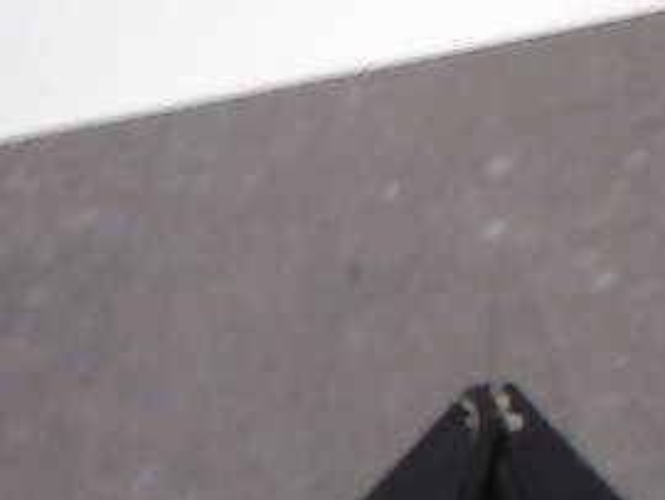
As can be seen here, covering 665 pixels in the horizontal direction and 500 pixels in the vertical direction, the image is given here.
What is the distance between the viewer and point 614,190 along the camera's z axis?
0.609 m

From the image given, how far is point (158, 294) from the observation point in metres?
0.623

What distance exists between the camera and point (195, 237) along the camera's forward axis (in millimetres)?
670

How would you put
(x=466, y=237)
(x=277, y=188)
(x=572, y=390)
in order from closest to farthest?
(x=572, y=390)
(x=466, y=237)
(x=277, y=188)

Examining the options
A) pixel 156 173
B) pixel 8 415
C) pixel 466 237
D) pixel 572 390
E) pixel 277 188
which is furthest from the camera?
pixel 156 173

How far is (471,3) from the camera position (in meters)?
0.818

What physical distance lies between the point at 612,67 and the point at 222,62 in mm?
283

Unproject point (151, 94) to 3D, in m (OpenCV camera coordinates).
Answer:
(-0.131, -0.114, 0.841)

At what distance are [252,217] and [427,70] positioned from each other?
214 mm

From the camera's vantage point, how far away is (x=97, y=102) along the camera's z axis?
84.1 centimetres

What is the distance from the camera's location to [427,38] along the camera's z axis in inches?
32.65

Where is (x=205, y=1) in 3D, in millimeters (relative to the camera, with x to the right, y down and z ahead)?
(-89, -177, 806)

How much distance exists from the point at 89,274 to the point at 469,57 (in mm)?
323

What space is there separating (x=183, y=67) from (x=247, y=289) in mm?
278

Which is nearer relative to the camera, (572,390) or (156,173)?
(572,390)

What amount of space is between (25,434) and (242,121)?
1.044 ft

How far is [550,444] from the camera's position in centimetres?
11.2

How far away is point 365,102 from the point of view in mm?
785

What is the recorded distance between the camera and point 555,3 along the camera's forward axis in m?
0.821

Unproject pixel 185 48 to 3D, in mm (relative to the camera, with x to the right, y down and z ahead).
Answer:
(-105, -146, 824)

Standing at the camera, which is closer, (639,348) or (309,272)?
(639,348)

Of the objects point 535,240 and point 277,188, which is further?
point 277,188

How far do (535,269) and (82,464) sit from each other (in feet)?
0.756
